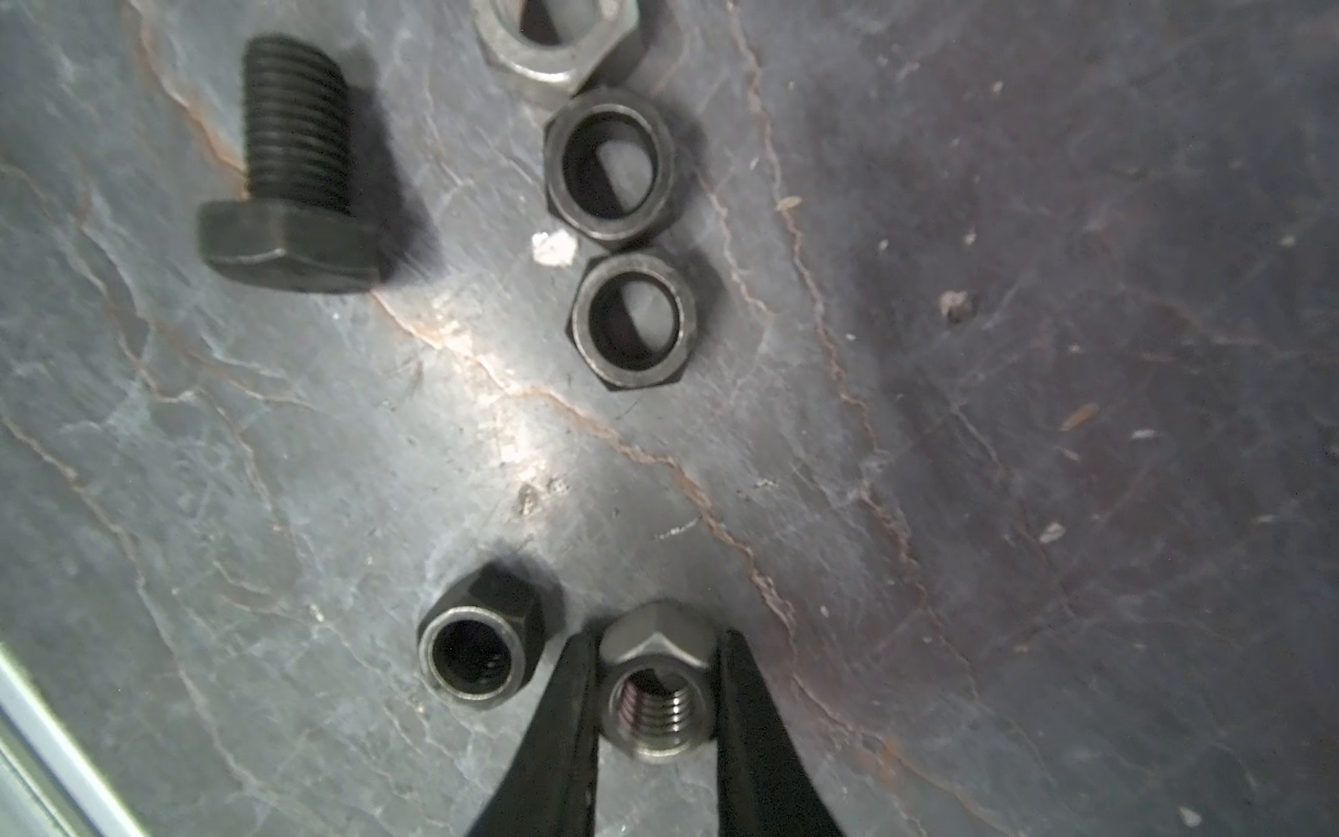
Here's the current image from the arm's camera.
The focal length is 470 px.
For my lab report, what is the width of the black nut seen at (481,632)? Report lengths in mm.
22 millimetres
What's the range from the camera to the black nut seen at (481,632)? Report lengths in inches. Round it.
4 inches
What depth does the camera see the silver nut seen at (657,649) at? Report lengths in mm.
86 millimetres
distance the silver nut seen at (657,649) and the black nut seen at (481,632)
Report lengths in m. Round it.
0.04 metres
